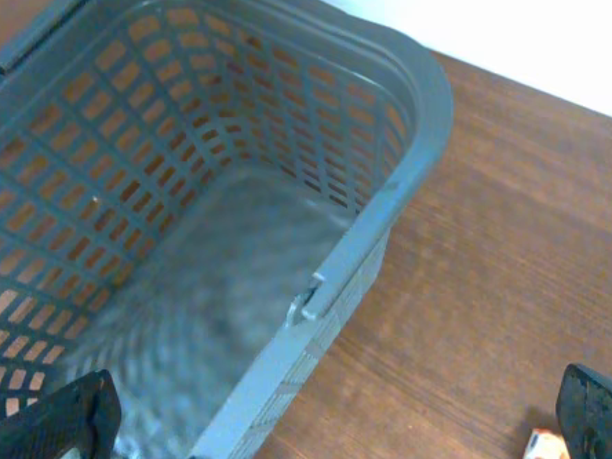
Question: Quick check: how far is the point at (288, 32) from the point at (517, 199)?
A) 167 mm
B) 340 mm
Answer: B)

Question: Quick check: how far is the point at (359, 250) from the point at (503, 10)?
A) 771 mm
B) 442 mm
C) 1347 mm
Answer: B)

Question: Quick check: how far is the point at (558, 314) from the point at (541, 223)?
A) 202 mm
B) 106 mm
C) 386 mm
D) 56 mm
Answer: B)

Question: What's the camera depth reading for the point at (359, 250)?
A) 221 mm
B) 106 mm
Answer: A)

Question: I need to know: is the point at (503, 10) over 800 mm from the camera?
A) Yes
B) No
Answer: B)

